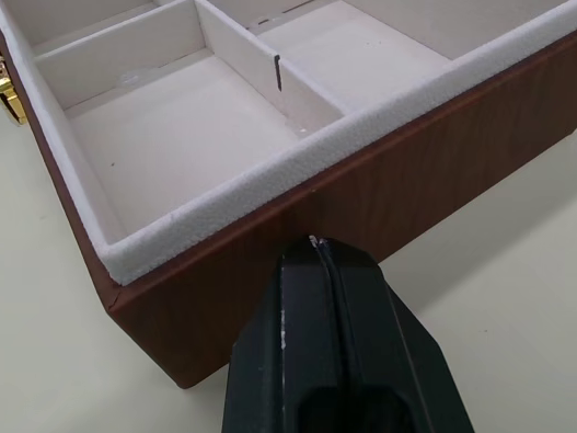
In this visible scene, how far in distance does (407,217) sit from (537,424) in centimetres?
6.0

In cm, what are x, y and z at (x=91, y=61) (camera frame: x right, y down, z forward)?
(-8.6, -6.7, 18.3)

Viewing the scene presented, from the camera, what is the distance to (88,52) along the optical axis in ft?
0.590

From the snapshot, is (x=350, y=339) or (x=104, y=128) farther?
(x=104, y=128)

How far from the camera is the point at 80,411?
11.5 centimetres

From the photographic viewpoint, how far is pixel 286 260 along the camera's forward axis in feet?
0.270

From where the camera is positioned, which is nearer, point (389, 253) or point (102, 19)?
point (389, 253)

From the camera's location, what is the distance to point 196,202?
8.1 cm

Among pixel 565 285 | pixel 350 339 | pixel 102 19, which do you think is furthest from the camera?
pixel 102 19

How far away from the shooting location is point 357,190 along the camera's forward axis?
100mm

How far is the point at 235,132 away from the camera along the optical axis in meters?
0.171

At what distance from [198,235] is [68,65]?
0.139m

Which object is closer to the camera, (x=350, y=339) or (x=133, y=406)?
(x=350, y=339)

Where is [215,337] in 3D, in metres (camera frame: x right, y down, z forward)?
(-0.019, 0.030, 0.107)

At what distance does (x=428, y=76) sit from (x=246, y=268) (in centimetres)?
6.0

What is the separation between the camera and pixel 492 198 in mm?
145

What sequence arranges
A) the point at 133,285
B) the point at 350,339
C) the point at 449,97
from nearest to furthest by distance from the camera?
1. the point at 350,339
2. the point at 133,285
3. the point at 449,97

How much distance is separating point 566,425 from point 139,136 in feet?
0.557

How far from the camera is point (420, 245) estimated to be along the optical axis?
13.7 cm

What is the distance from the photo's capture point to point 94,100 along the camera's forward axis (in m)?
0.193

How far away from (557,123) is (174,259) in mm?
138

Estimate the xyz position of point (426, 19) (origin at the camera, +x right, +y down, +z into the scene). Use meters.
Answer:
(0.060, -0.086, 0.184)
